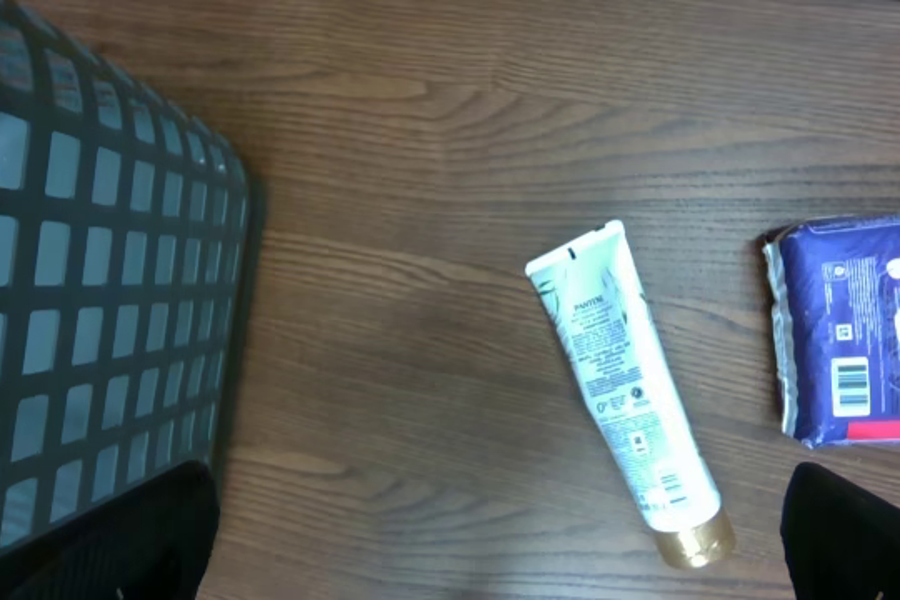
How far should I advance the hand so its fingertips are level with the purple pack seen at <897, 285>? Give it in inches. Roughly 7.7 inches
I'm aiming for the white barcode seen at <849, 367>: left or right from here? Right
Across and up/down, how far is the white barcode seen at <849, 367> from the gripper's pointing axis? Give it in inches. Right: 7.9 inches, down: 3.6 inches
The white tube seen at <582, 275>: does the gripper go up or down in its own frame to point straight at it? Down
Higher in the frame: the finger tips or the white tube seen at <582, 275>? The white tube seen at <582, 275>
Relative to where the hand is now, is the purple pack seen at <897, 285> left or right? Right
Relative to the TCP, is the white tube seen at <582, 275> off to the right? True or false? True
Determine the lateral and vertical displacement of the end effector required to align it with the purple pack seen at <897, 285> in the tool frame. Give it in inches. Right: 8.7 inches, down: 1.9 inches
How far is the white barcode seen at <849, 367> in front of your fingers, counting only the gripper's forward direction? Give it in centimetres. Roughly 18.2 centimetres
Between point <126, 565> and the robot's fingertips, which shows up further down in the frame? Point <126, 565>
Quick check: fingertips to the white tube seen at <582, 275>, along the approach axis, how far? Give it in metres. Roughly 0.251 metres
